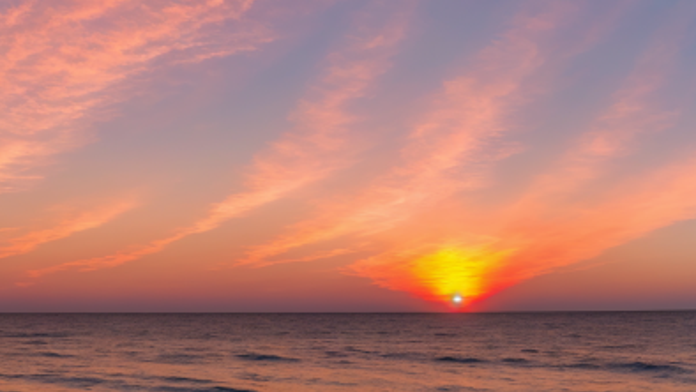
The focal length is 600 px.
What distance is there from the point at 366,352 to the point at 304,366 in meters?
17.4

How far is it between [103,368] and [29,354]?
18.1 meters

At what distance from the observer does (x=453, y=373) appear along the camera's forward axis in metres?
43.7

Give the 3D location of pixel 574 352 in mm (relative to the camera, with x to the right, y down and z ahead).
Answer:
(22613, 16211, 64214)

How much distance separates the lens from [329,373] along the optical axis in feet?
140

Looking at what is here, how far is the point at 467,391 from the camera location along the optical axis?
34.1m

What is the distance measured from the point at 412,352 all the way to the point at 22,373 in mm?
39374

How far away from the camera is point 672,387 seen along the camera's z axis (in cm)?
3559

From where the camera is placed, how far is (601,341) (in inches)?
3264

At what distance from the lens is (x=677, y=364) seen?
49.7 m

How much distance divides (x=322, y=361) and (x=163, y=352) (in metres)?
18.5

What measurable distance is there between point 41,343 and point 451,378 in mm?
57950

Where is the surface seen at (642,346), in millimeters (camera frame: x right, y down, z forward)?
(32605, 17423, 72307)

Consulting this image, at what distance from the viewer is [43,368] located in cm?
4322

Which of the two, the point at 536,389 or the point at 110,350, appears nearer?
the point at 536,389

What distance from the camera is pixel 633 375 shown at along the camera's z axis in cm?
4230

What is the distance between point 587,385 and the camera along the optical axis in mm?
36407

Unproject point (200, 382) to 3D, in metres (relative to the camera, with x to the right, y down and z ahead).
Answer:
(-9.41, 11.90, 36.70)

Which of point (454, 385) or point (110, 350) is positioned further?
point (110, 350)

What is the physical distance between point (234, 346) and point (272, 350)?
8619mm
